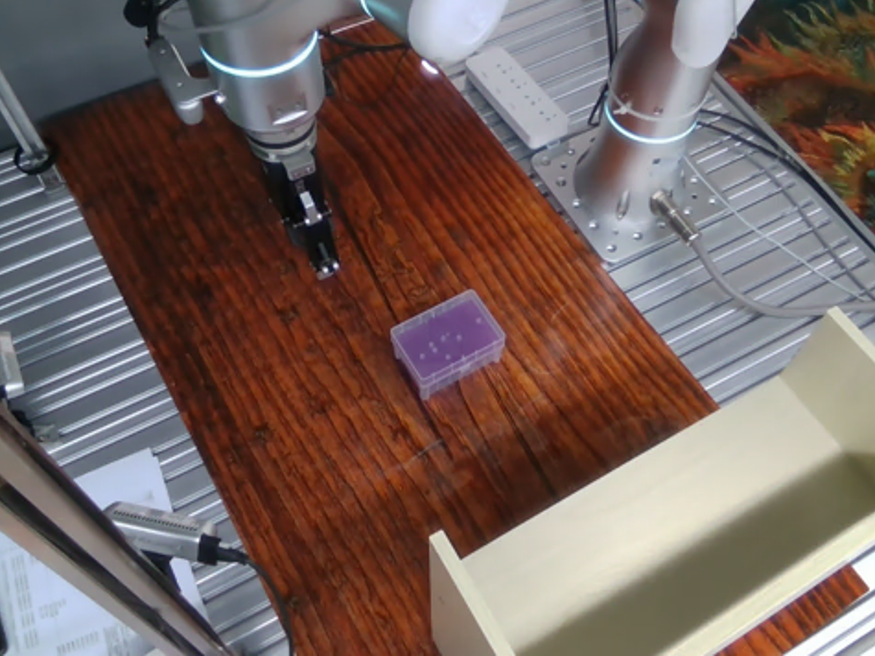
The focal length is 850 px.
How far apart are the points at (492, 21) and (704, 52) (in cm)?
40.5
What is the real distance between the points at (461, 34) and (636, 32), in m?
0.426
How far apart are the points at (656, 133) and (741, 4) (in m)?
0.197
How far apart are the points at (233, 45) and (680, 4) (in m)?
0.497
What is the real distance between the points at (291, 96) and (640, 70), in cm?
48.0
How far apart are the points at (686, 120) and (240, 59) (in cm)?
62.1
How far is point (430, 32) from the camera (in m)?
0.651
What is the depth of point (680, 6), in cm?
91.6
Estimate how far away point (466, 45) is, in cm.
68.4
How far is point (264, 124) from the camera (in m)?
0.763
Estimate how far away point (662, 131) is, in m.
1.096
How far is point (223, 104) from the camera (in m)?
0.764
